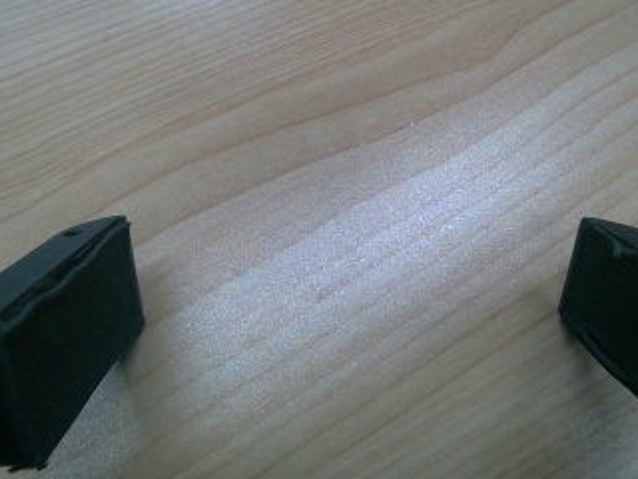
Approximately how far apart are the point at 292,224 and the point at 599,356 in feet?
0.224

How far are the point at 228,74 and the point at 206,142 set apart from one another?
2.3 cm

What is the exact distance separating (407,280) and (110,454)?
0.072m

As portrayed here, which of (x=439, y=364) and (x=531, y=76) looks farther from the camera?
(x=531, y=76)

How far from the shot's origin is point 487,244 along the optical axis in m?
0.103

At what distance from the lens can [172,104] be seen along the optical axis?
11.9 cm

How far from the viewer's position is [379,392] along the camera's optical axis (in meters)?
0.090

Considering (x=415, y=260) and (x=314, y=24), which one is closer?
(x=415, y=260)

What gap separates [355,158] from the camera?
11.2 cm

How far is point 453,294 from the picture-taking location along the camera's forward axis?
0.323ft

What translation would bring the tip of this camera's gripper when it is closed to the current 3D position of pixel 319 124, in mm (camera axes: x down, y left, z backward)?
(-33, 11, -5)

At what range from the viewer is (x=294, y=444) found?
0.086 metres

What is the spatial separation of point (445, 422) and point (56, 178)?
109 mm

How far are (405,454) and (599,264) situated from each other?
0.051m

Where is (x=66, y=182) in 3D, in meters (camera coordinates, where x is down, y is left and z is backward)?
(-0.014, 0.064, -0.109)

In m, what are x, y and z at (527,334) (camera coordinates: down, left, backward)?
(0.021, -0.046, -0.095)

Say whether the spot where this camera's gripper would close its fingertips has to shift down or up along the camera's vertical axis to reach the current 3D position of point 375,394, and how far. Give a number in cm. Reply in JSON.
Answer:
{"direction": "down", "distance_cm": 3.0}

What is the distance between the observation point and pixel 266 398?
0.295ft

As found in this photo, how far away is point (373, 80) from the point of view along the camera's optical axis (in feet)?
0.401

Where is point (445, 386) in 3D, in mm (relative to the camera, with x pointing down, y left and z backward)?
(31, -27, -91)

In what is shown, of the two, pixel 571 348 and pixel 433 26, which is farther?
pixel 433 26

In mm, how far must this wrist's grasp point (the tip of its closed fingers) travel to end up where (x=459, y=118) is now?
45

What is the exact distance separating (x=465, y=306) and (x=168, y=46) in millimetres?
109

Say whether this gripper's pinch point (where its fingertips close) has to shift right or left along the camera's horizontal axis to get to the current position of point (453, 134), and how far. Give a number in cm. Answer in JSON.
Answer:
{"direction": "right", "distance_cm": 2.5}

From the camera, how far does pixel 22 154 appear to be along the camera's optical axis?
0.369ft
